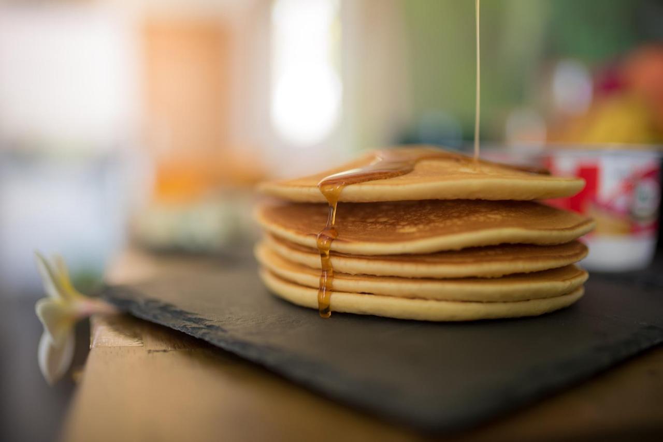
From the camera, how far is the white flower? 32.9 cm
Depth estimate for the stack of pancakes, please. 29.1 cm
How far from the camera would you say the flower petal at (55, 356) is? 30.5 cm
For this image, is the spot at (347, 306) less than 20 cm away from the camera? Nope
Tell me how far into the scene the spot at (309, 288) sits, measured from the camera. 32.0 cm
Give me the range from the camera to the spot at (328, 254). 31.0 cm
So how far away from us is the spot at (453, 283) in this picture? 29.4 cm
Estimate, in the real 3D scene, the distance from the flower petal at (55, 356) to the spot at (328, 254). 11.0 cm
